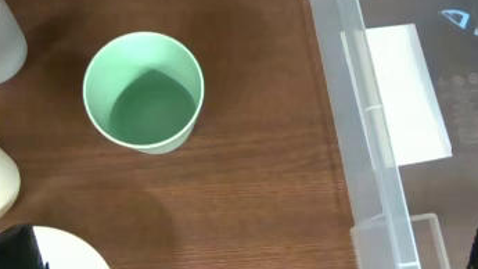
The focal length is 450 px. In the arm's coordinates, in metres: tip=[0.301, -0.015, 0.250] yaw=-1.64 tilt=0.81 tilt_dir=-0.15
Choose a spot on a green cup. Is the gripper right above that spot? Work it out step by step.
Green cup: pixel (144, 83)
Going straight down, the gripper lands at: (228, 251)
Offset right in the image ≈ -0.072 m
Offset up in the image ≈ 0.123 m
Image right, in the arm's axes = (cos(yaw), sin(yaw)) = (cos(-1.64), sin(-1.64)) = (-0.069, -0.998)
Image up, in the arm's axes = (-sin(yaw), cos(yaw)) = (0.998, -0.069)
Move = offset right * image right + offset up * image up = -0.072 * (-0.069, -0.998) + 0.123 * (0.998, -0.069) = (0.128, 0.063) m
New position = tip + move = (0.301, -0.015) + (0.128, 0.063) = (0.429, 0.048) m
Distance to move = sqrt(0.128^2 + 0.063^2) = 0.143 m
Lined up (within 0.02 m)? 0.143 >= 0.02, so no
